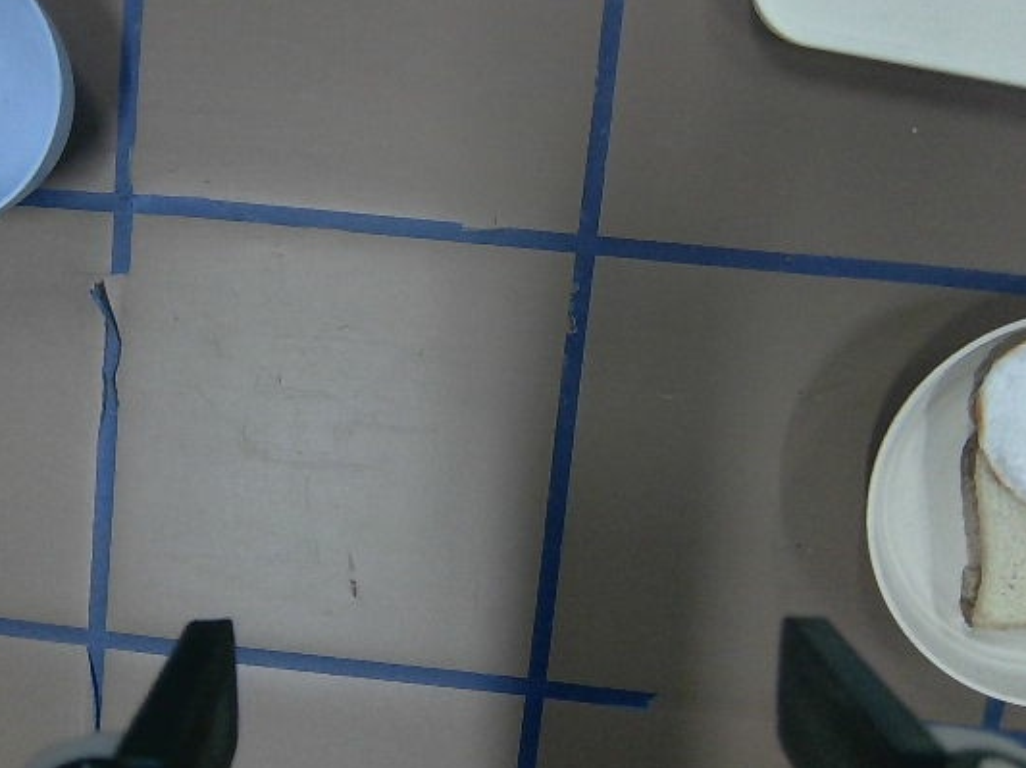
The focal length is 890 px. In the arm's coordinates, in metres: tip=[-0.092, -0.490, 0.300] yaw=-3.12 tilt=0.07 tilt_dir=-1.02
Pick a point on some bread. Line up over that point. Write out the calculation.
Bread: pixel (1000, 462)
Where the gripper would land: (481, 401)
Gap right in the picture ≈ 0.249 m
Gap up in the picture ≈ -0.030 m
Picture right, in the arm's axes = (cos(yaw), sin(yaw)) = (cos(-3.12), sin(-3.12)) = (-1.000, -0.022)
Picture up, in the arm's axes = (-sin(yaw), cos(yaw)) = (0.022, -1.000)
Move = gap right × picture right + gap up × picture up = 0.249 × (-1.000, -0.022) + (-0.030) × (0.022, -1.000) = (-0.250, 0.025) m
Target = tip + move = (-0.092, -0.490) + (-0.250, 0.025) = (-0.342, -0.465) m
Distance to move = √((-0.250)² + 0.025²) = 0.251 m
Already lined up (within 0.02 m)? 0.251 ≥ 0.02, so no
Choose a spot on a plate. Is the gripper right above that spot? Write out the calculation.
Plate: pixel (915, 511)
Where the gripper would land: (481, 401)
Gap right in the picture ≈ 0.220 m
Gap up in the picture ≈ -0.060 m
Picture right, in the arm's axes = (cos(yaw), sin(yaw)) = (cos(-3.12), sin(-3.12)) = (-1.000, -0.022)
Picture up, in the arm's axes = (-sin(yaw), cos(yaw)) = (0.022, -1.000)
Move = gap right × picture right + gap up × picture up = 0.220 × (-1.000, -0.022) + (-0.060) × (0.022, -1.000) = (-0.221, 0.055) m
Target = tip + move = (-0.092, -0.490) + (-0.221, 0.055) = (-0.313, -0.435) m
Distance to move = √((-0.221)² + 0.055²) = 0.228 m
Lined up (within 0.02 m)? 0.228 ≥ 0.02, so no
